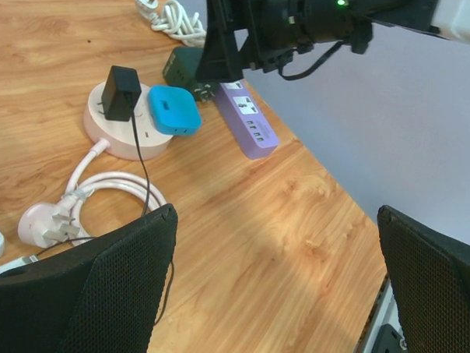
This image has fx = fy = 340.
Would lining up on the white plug @ (47, 220) mean heading right? Write 1 for yes and 0 for no.
=> 0
How far apart sideways are the gripper tips and the round socket @ (97, 123), and in what direction, in centimetres?
=> 19.3 cm to the left
Along the approach direction, how far is the round socket @ (97, 123) past the fingertips, in centimetres?
=> 17.9 cm
